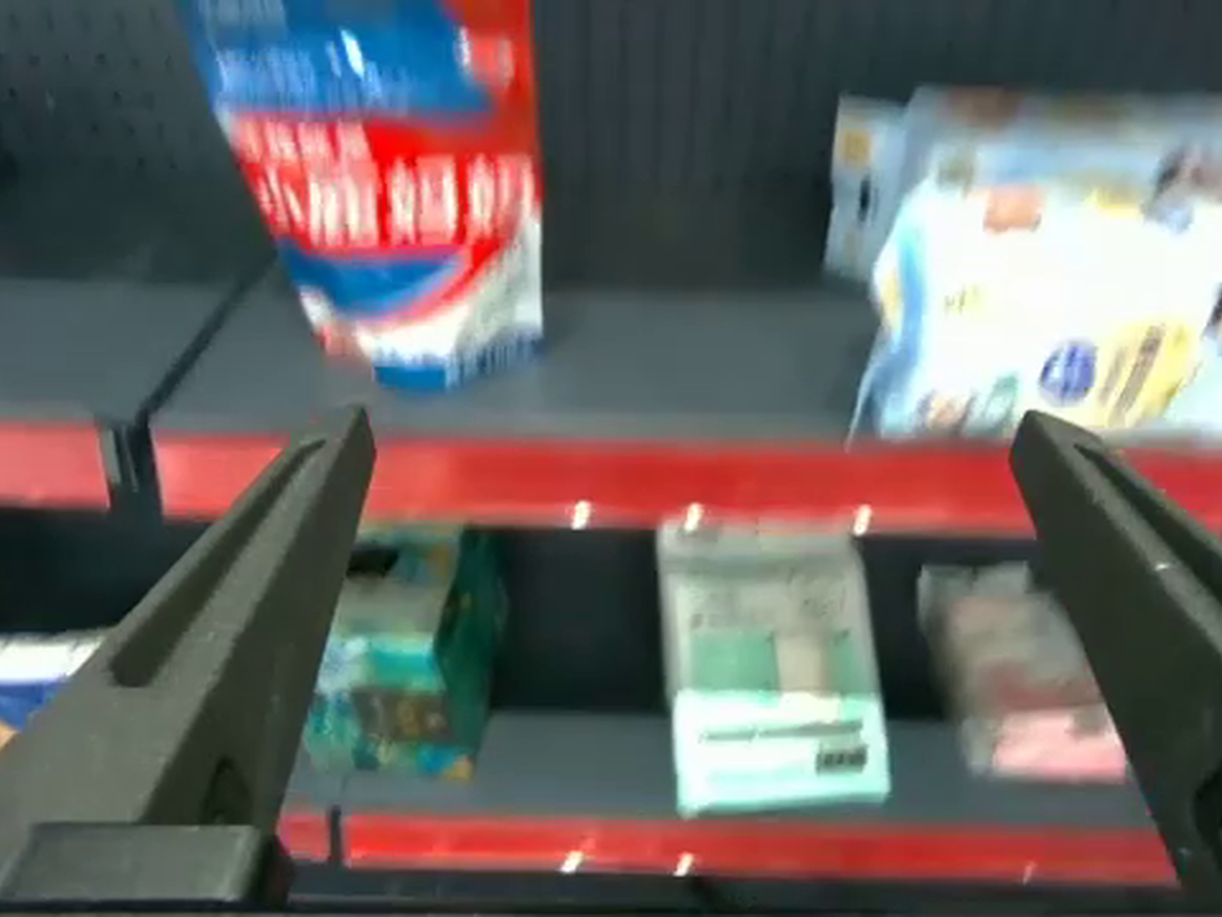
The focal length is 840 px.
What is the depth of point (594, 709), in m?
0.732
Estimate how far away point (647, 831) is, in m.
0.652
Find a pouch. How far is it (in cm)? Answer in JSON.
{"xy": [383, 179], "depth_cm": 37.1}
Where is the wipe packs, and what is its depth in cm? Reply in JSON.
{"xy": [1121, 268], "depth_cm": 34.8}
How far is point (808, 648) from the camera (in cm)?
68.4
